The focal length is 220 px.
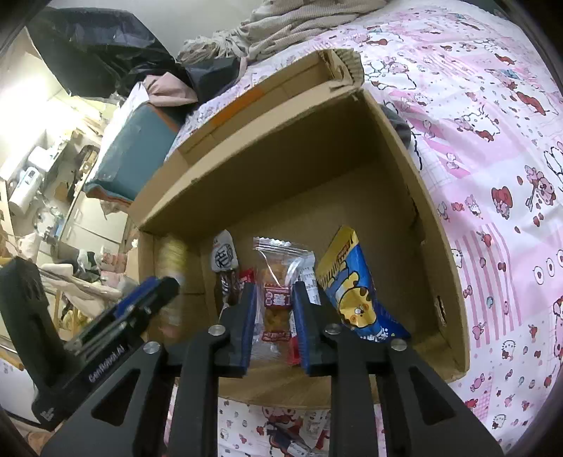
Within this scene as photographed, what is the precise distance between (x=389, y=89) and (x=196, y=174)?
301 mm

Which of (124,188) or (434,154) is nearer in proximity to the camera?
(434,154)

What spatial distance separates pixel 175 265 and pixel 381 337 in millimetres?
251

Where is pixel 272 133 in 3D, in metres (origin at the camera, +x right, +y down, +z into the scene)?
(0.000, -0.072, 0.144)

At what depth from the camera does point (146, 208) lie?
25.9cm

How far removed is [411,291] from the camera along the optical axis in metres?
0.157

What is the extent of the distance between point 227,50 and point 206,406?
119.8cm

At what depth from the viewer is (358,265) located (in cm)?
14.5

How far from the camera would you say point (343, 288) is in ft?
0.505

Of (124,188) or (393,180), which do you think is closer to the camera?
(393,180)

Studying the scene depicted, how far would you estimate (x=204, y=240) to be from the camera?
0.305 meters

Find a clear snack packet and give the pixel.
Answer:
[278, 281]

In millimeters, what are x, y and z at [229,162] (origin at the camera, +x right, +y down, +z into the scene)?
(-35, -57, 166)

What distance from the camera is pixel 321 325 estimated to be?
8.2 centimetres

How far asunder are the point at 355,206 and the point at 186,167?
294mm

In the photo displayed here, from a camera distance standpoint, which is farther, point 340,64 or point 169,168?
point 169,168

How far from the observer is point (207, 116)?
63.0 cm

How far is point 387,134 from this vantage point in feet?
0.351
